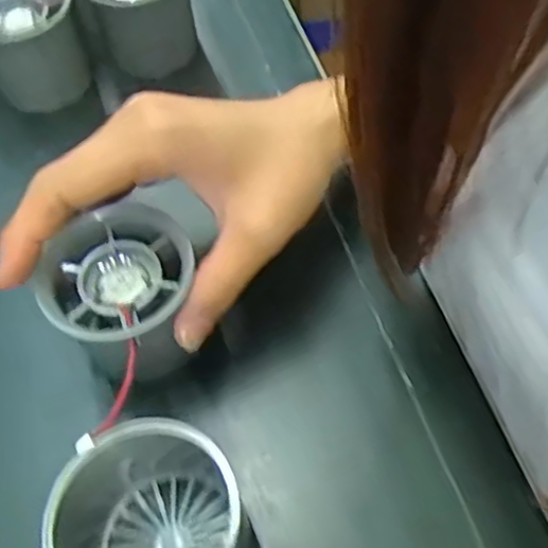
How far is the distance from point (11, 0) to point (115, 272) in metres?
0.18

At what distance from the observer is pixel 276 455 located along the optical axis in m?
0.38

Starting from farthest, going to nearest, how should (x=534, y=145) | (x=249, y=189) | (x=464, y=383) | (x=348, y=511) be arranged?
1. (x=348, y=511)
2. (x=464, y=383)
3. (x=249, y=189)
4. (x=534, y=145)

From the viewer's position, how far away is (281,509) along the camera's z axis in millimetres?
377

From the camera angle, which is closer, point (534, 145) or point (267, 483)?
point (534, 145)

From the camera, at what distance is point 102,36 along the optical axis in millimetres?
355

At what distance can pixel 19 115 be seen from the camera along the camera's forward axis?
36.9 centimetres

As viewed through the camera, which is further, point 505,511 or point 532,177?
point 505,511

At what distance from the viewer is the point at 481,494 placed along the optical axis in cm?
26.5

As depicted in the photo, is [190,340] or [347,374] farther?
[347,374]

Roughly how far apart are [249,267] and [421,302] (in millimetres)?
80

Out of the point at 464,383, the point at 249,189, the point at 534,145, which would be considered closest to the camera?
the point at 534,145

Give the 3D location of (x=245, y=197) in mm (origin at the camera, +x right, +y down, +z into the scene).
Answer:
(-10, -28, 249)

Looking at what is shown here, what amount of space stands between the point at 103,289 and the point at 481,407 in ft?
0.52

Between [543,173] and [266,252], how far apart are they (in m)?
0.12

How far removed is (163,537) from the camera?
9.91 inches

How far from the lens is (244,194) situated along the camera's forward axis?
248 millimetres

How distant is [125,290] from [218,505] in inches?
3.39

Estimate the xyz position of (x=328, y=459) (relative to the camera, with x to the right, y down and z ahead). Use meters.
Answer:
(0.030, 0.103, 0.385)

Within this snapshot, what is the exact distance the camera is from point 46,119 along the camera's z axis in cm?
37.7

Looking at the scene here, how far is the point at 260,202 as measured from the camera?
25.2cm

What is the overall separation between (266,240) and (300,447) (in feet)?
0.56

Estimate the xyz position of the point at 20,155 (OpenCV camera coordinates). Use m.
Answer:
(-0.133, -0.063, 0.376)
